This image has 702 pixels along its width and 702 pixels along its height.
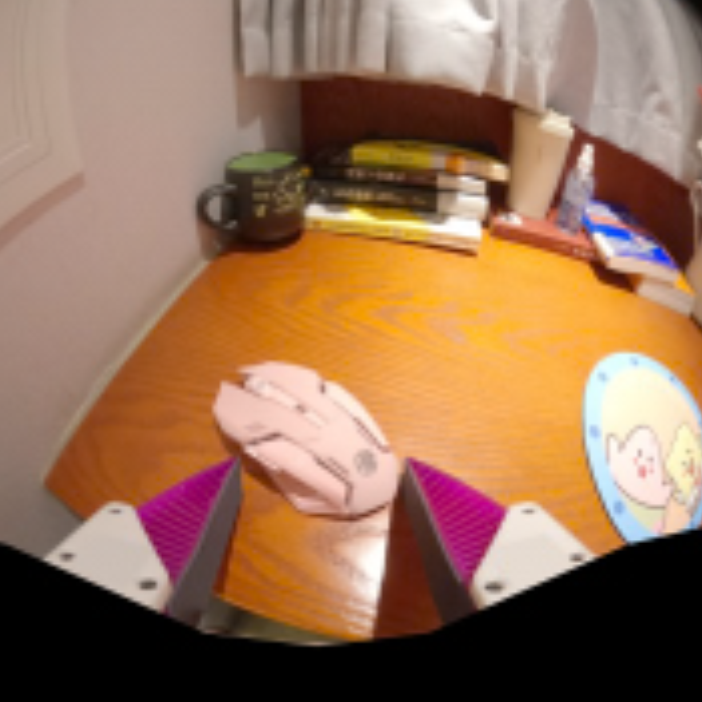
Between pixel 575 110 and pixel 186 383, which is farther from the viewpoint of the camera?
pixel 575 110

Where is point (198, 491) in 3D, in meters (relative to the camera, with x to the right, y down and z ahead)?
(-0.057, 0.055, 0.118)

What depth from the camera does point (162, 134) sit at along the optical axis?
22.8cm

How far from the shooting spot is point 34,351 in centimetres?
15.9

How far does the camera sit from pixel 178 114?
0.24m

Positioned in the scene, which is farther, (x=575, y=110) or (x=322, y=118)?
(x=322, y=118)

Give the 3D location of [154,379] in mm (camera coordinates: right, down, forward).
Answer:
(-154, 24, 246)

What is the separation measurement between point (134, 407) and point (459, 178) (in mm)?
417

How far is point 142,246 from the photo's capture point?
253 millimetres

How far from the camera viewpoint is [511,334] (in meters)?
0.29

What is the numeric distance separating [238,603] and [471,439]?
17.7cm

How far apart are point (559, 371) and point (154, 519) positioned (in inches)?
11.90

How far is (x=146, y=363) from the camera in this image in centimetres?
25.7

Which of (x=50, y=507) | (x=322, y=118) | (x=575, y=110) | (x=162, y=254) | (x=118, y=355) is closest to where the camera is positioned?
(x=50, y=507)

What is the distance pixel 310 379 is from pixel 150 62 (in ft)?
0.95

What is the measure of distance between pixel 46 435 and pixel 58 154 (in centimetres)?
19.8

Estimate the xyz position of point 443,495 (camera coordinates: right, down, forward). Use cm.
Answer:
(3.7, 5.6, 12.6)

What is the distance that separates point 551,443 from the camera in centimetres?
21.8

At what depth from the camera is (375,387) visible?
252mm

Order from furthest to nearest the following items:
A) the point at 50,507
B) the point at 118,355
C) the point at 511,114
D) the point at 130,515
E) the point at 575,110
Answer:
the point at 511,114 → the point at 575,110 → the point at 118,355 → the point at 50,507 → the point at 130,515

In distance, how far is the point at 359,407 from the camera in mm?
204

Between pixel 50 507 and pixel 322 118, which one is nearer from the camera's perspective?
pixel 50 507

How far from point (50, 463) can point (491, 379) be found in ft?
1.14
